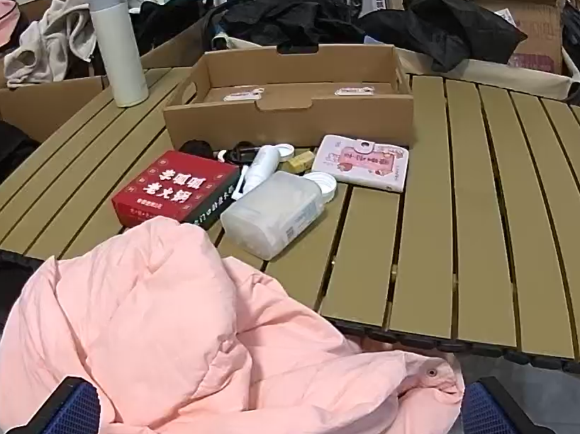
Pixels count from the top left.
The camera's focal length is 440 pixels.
| farther target (the pink packet, the tall white flask) | the tall white flask |
| the pink packet measured length | 10.6 cm |
| less depth (the small white bottle vs the slatted tabletop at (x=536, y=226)) | the slatted tabletop |
| the red box z distance from camera | 45.8 cm |
